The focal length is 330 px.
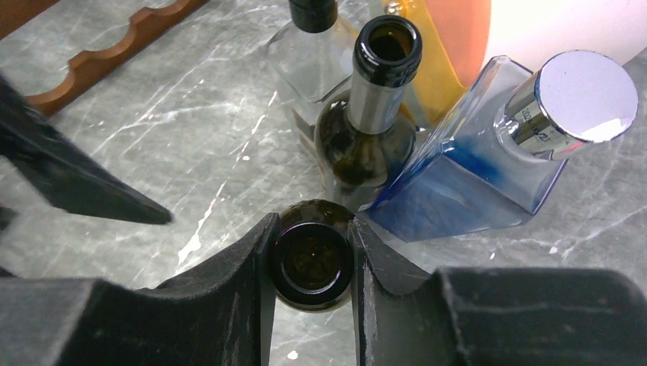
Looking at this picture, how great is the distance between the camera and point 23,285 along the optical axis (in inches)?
1.30

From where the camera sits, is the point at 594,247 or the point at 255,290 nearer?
the point at 255,290

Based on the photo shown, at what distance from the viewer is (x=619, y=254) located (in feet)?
1.303

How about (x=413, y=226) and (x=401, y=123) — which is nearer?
(x=401, y=123)

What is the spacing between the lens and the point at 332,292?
12.1cm

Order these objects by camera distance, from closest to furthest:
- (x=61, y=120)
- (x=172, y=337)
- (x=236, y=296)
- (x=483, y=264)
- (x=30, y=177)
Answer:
(x=172, y=337), (x=236, y=296), (x=30, y=177), (x=483, y=264), (x=61, y=120)

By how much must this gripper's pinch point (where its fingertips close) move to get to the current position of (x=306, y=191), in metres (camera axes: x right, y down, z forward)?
(-0.023, -0.006, 0.269)

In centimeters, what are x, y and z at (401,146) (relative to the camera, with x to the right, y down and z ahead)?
(4.9, -2.4, 22.4)

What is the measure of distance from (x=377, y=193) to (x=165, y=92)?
34.3 cm

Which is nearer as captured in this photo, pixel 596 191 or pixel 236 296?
pixel 236 296

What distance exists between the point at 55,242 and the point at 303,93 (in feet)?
1.276

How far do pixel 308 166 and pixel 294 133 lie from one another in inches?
1.91

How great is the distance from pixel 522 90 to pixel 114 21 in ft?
1.835

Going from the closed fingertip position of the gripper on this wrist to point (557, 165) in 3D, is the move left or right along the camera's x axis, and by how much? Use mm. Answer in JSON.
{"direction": "right", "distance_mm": 100}

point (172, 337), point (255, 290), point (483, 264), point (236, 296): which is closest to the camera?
point (172, 337)

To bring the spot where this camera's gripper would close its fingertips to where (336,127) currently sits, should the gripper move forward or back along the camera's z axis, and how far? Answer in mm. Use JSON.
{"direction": "forward", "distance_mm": 75}

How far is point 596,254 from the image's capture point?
0.398 meters

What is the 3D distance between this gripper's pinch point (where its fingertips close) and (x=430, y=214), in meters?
0.113

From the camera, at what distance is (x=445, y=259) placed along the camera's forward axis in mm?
398

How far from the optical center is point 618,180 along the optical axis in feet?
1.367

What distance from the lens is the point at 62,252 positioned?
406 millimetres

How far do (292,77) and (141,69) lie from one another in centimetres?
33.3

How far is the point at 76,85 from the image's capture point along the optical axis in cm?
43.3

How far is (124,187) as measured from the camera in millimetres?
196

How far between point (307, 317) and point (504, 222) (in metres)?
0.285

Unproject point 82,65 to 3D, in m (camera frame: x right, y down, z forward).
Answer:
(-0.316, -0.148, 0.418)

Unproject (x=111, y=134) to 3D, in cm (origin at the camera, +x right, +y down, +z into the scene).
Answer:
(-29.0, -6.3, 43.8)
